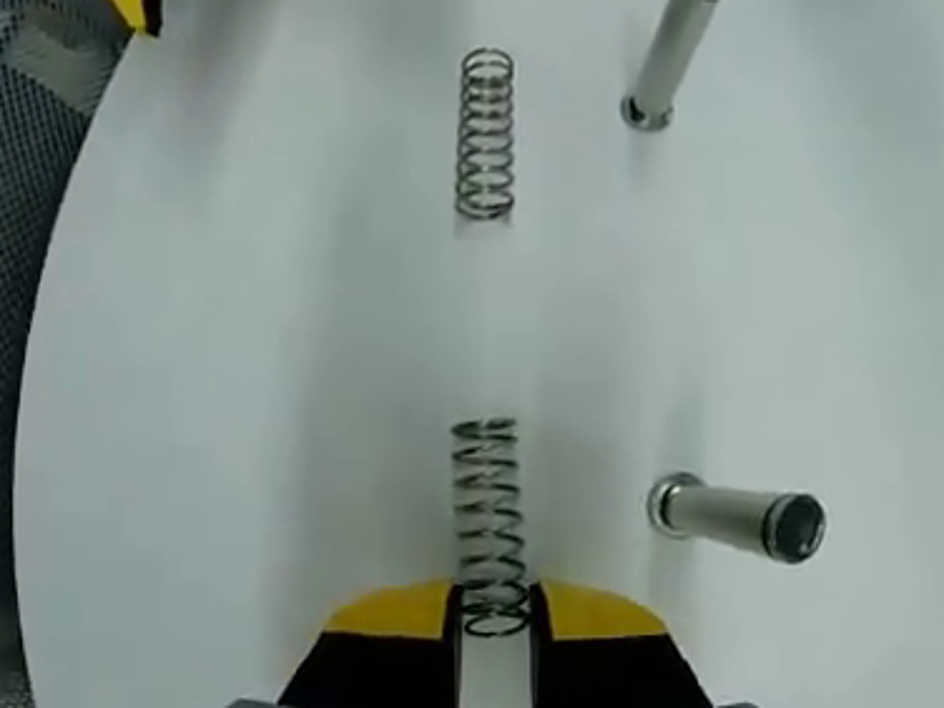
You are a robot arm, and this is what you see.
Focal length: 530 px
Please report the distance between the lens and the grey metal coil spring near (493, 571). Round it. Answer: 5 inches
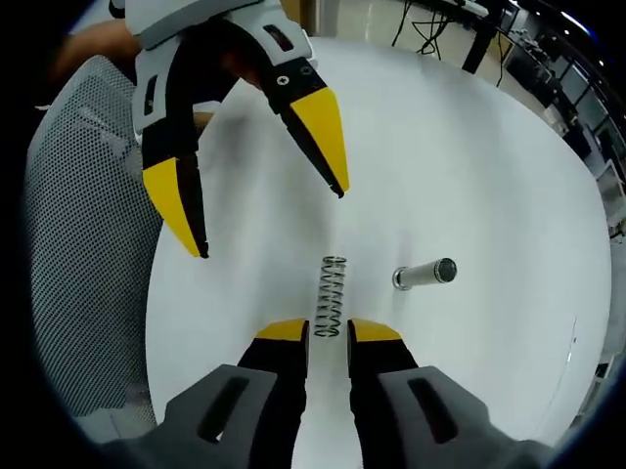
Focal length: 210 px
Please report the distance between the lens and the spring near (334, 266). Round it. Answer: 5 inches
